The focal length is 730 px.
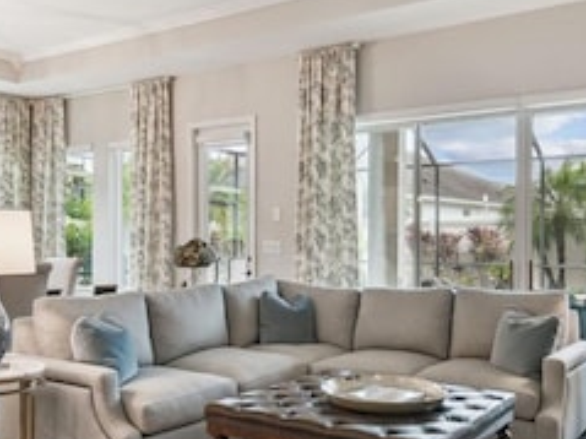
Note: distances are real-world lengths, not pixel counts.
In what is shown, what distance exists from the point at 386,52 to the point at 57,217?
4434 mm

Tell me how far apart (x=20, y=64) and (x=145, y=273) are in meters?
2.64

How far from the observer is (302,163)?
640 cm

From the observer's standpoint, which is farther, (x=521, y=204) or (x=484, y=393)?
(x=521, y=204)

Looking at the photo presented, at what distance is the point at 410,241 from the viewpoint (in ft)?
20.1

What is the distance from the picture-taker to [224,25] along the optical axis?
6.27 meters

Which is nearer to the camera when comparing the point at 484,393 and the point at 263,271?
the point at 484,393

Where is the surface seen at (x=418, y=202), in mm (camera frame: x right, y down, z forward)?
(1029, -132, 6096)

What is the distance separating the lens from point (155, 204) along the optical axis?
7.43 m

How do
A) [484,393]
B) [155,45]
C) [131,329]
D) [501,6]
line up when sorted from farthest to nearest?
1. [155,45]
2. [501,6]
3. [131,329]
4. [484,393]

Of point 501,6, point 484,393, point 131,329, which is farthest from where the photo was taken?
point 501,6

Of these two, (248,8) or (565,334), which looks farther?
(248,8)

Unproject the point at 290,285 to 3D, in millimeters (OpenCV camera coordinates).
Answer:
(-21, 511, 5569)

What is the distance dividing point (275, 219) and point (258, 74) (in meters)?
1.36

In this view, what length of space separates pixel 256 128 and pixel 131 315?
9.75 ft

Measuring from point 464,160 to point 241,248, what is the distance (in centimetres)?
238

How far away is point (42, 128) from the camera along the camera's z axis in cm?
859

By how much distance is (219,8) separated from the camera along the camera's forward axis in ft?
20.3

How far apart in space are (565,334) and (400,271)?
1.96 meters

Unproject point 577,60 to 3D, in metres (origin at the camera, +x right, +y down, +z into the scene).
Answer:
(2.00, -1.11, 5.26)

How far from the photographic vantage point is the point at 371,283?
20.7ft

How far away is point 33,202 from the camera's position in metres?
8.63

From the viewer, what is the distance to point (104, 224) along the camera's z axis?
27.4ft
